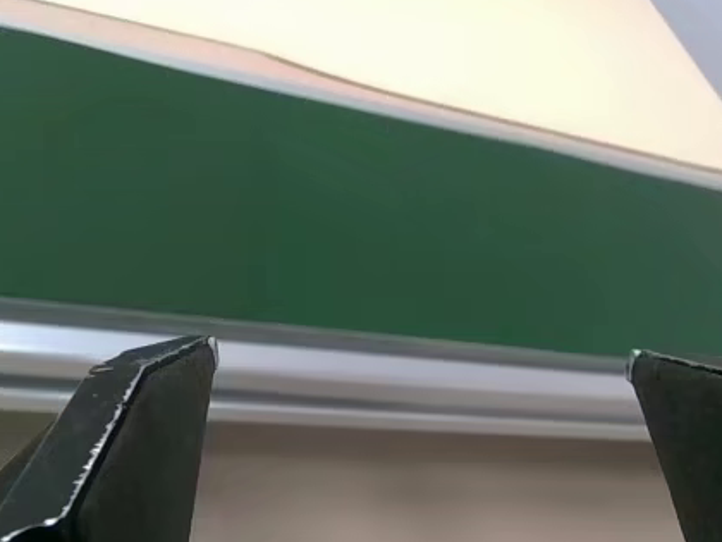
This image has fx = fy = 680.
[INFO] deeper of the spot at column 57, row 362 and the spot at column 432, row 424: the spot at column 432, row 424
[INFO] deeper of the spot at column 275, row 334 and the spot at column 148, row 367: the spot at column 275, row 334
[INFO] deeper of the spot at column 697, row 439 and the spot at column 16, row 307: the spot at column 16, row 307
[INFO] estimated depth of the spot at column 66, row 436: 6.5 cm
